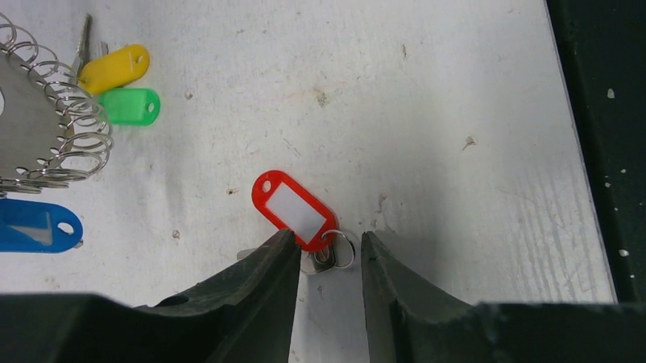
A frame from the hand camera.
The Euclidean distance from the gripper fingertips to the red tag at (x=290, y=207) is 1.1 inches.
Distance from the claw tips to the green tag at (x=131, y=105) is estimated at 5.7 inches.
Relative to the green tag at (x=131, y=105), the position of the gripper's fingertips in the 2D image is lower.
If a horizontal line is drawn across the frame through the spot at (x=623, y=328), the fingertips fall above it.
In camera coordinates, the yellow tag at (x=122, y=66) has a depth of 8.1 inches.
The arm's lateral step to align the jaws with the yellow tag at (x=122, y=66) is 4.9 inches to the left.
